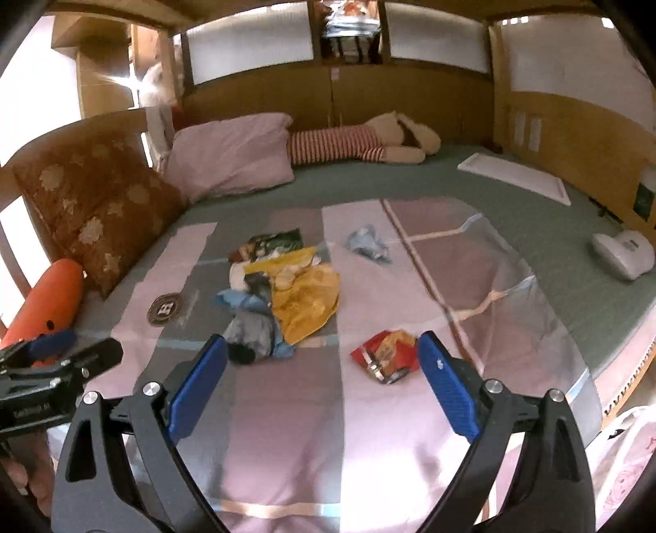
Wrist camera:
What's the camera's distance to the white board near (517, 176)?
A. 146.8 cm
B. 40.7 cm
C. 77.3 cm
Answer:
C
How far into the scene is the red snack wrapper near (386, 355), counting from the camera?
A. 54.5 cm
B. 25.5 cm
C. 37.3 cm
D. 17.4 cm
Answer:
B
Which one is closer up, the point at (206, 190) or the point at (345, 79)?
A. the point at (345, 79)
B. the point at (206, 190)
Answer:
B
